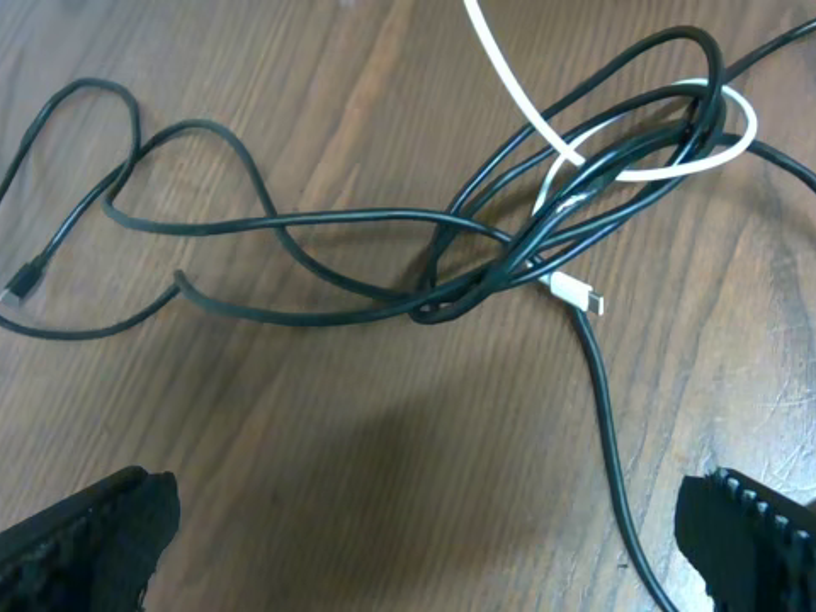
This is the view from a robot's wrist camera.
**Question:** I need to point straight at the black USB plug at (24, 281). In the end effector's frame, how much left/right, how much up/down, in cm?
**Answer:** 23 centimetres to the left, 5 centimetres down.

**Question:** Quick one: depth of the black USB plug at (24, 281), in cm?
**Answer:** Approx. 31 centimetres.

